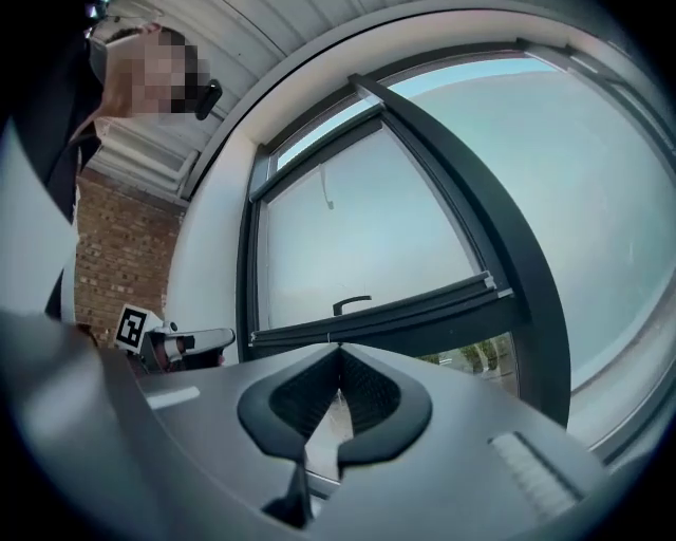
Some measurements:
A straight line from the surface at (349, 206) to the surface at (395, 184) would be 18.2 centimetres long.
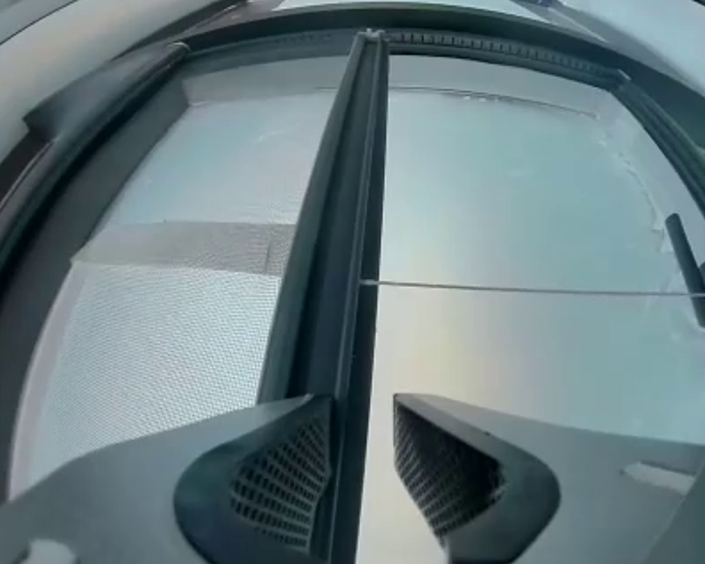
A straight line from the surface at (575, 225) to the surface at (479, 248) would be 12.3 centimetres long.
